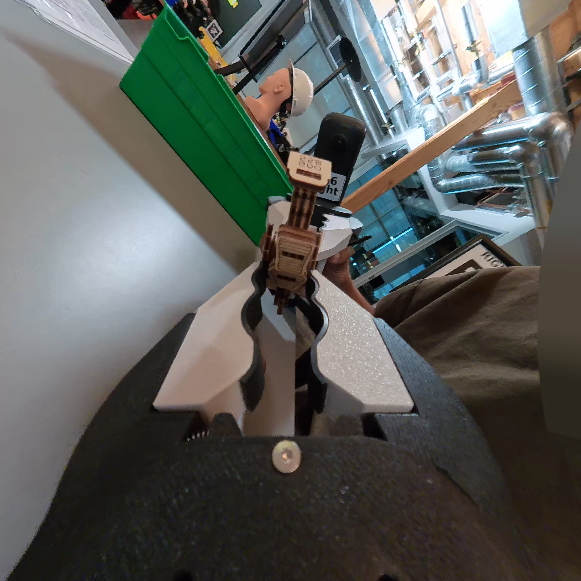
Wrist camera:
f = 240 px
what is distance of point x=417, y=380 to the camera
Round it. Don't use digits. Seven centimetres
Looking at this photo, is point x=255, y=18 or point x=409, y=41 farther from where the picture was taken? Point x=255, y=18
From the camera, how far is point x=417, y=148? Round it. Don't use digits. Two hundred forty-nine centimetres
